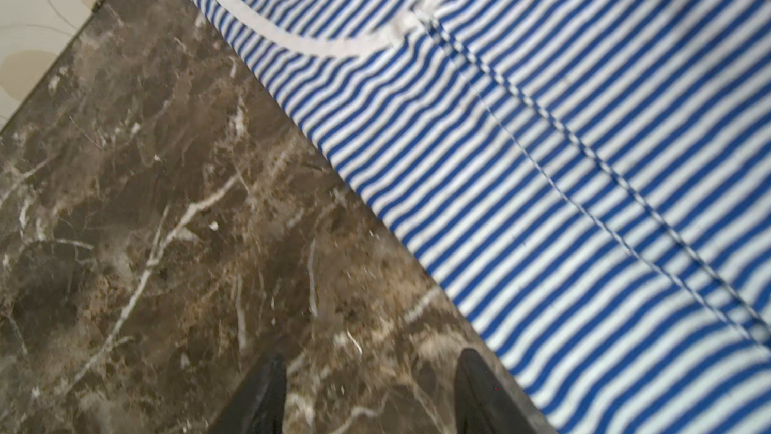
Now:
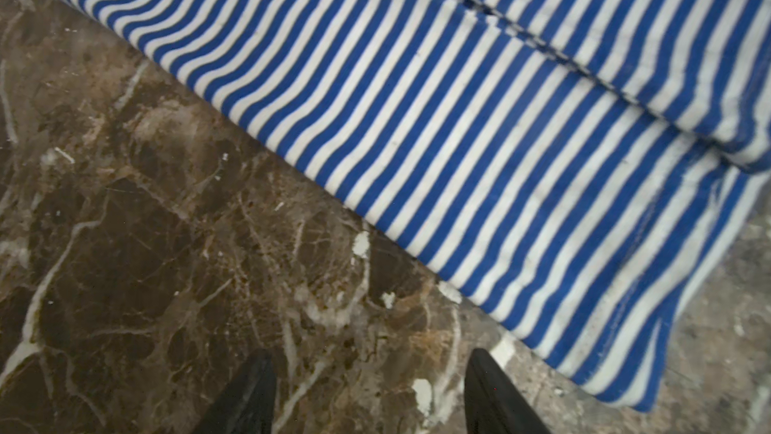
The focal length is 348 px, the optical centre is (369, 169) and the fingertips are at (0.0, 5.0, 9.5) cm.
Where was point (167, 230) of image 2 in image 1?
out of view
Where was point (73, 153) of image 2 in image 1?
[361, 343]
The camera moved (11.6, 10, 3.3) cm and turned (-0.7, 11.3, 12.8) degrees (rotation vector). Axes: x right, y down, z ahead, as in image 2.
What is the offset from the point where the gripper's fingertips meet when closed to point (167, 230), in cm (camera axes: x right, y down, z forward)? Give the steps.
Same point in image 1: out of view, so can't triangulate
Depth by eye ≈ 15.3 cm
Right of the camera ≈ -8.9 cm
Down from the camera ≈ 2.5 cm
Offset = (right, down, depth) - fingertips = (-8.9, 2.5, 15.3) - (0.0, 5.0, 9.5) = (-8.9, -2.5, 5.8) cm
Between the fingers? no
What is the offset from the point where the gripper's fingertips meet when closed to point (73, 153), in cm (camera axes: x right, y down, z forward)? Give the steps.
Same point in image 1: (361, 343)
Lens distortion: small
Without the rotation = (361, 343) rotated by (0.7, -11.3, -12.8) degrees = (331, 345)
Shift in x = 331 - 73 = 258 px
Pixels from centre = 331 - 369 = -38 px
Depth = (focal length * move right - pixels from centre * move ahead) / shift = (348 * 11.6 - (-38) * 3.3) / 258 = (4036.8 - (-125.4)) / 258 = 4162.2 / 258 = 16.1 cm
Right of the camera = (x - centre x) * depth / focal length = (73 - 369) * 16.1 / 348 = -13.7 cm
Down from the camera = (y - centre y) * depth / focal length = (153 - 169) * 16.1 / 348 = -0.7 cm
Offset = (right, down, depth) - fingertips = (-13.7, -0.7, 16.1) - (0.0, 5.0, 9.5) = (-13.7, -5.7, 6.6) cm
Between the fingers? no
